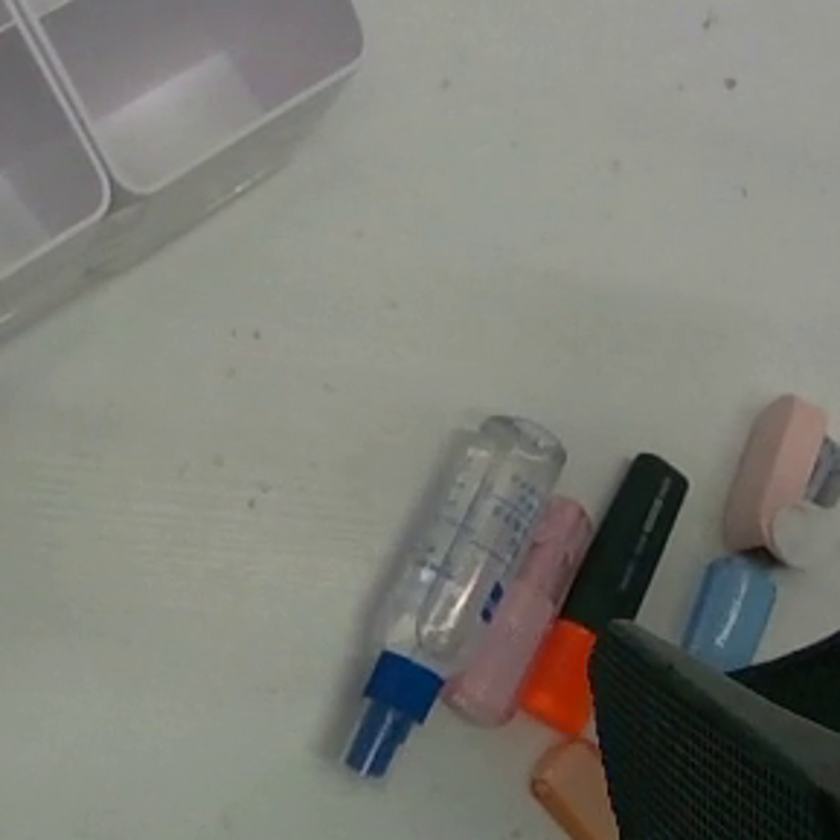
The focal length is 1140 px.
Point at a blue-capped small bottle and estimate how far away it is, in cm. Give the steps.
Location: (492, 492)
Opposite edges: (361, 771), (526, 421)
Size in pixels = sqrt((526 - 361)**2 + (771 - 421)**2) = 387 px
Actual size ~ 12.8 cm
Distance = focal length * actual size / size in pixels = 1140 * 12.8 / 387 = 37.7 cm
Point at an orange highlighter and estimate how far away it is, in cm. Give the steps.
Location: (640, 515)
Opposite edges: (548, 724), (662, 461)
Size in pixels = sqrt((662 - 548)**2 + (724 - 461)**2) = 287 px
Actual size ~ 10.5 cm
Distance = focal length * actual size / size in pixels = 1140 * 10.5 / 287 = 41.7 cm
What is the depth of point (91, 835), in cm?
35.1
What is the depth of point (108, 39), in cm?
32.1
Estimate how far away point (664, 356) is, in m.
0.435
